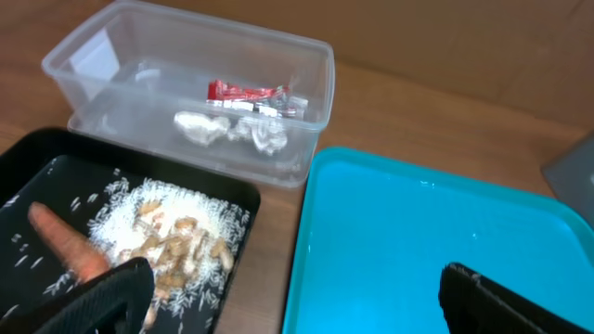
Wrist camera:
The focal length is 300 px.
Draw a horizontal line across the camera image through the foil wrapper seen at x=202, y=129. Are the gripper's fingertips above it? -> no
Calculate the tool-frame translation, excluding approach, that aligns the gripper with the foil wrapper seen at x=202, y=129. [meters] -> 0.120 m to the left, 0.052 m down
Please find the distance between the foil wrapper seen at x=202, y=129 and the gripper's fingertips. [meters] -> 0.319 m
